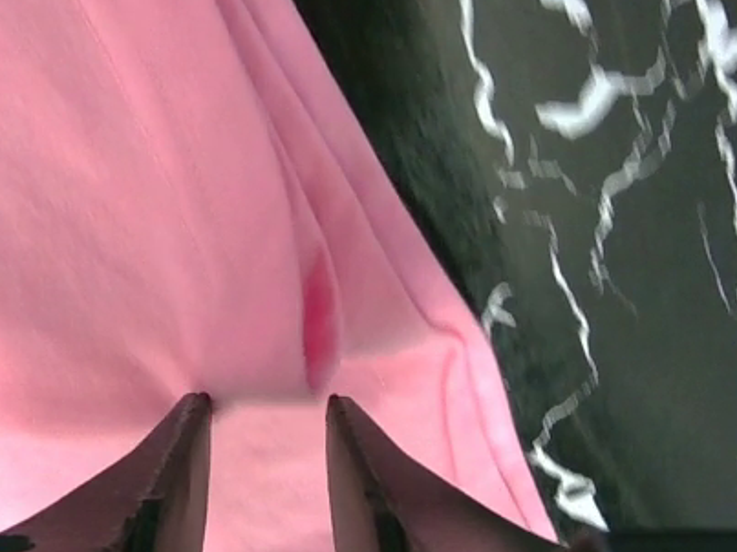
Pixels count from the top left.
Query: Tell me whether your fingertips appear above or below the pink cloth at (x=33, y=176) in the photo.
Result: below
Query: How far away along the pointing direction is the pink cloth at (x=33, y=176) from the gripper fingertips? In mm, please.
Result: approximately 31 mm
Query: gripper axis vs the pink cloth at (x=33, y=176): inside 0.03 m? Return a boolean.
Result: false
